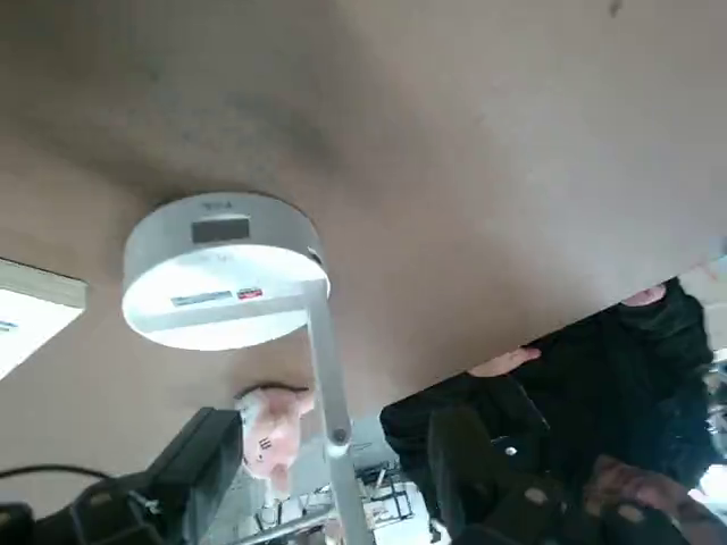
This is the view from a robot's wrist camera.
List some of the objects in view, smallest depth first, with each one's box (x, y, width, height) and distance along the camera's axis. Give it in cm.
1. white metal arm: [304, 282, 71, 263]; 23.0 cm
2. white box: [0, 259, 86, 120]; 24.1 cm
3. pink plush toy: [236, 386, 79, 112]; 44.3 cm

